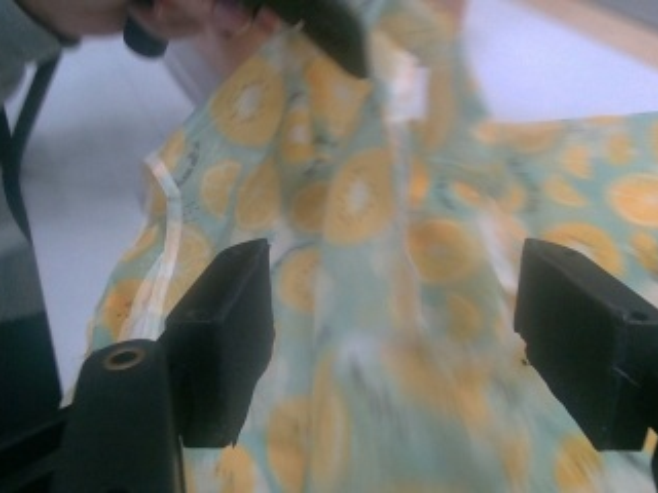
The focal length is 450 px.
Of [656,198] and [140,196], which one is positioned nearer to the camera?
[656,198]

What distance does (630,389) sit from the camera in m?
0.069

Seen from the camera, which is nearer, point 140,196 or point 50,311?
point 50,311

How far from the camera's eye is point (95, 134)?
1.239ft

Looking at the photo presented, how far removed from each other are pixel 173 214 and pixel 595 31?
0.454 meters

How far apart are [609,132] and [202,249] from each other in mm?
287

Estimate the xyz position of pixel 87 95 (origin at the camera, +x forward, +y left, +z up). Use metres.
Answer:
(0.413, 0.217, 0.136)

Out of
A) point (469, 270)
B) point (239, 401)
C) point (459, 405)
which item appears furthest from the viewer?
point (469, 270)

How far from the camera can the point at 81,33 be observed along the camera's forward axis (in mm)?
260

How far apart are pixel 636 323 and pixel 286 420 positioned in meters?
0.183

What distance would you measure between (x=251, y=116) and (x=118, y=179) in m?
0.134

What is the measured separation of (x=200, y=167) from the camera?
0.271m

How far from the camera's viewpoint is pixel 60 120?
1.293 feet

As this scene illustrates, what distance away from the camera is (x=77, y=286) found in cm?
28.4

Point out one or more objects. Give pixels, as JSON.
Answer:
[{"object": "cloth", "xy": [373, 206]}]

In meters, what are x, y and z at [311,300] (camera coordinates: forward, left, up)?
(0.249, 0.009, -0.030)

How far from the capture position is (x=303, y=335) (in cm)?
24.2

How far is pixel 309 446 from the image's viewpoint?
0.669 ft
